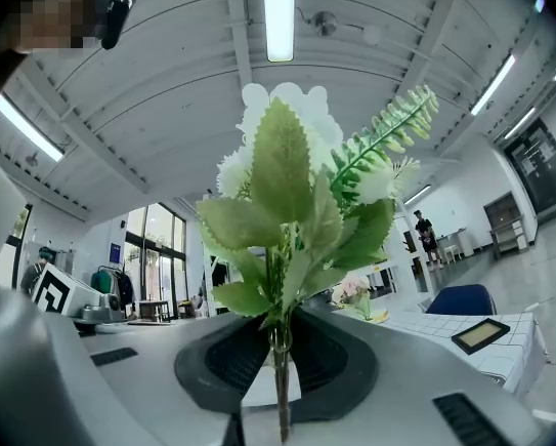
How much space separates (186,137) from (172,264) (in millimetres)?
4262

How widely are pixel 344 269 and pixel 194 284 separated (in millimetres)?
5483

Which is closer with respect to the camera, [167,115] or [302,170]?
[302,170]

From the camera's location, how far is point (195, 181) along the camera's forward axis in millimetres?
2401

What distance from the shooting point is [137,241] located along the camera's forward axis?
3469 millimetres

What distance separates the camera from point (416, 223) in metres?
3.866

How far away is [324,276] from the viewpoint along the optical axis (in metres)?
0.093

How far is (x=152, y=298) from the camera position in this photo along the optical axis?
133.20 inches

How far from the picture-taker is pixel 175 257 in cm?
454.8

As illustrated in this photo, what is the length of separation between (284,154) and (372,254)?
0.271 feet

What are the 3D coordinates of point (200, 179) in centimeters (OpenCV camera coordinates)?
(-131.5, -73.5, 242.0)

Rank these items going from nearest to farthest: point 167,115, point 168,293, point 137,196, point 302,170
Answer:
point 302,170, point 167,115, point 137,196, point 168,293

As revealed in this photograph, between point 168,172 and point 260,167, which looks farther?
point 168,172

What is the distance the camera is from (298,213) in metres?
0.082

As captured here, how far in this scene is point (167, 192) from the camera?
7.448ft

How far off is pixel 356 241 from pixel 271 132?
8.1cm

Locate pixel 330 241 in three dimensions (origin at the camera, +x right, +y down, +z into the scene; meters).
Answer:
(0.029, 0.010, 0.083)

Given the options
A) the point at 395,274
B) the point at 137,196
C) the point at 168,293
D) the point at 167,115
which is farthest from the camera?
the point at 168,293

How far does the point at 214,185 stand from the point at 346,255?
286.9 centimetres

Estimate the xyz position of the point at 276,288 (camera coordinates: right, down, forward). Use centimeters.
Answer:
(-0.1, 4.0, 8.9)

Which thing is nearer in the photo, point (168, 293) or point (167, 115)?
point (167, 115)

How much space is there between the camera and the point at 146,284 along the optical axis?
3.382m

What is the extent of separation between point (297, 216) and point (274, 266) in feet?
0.105
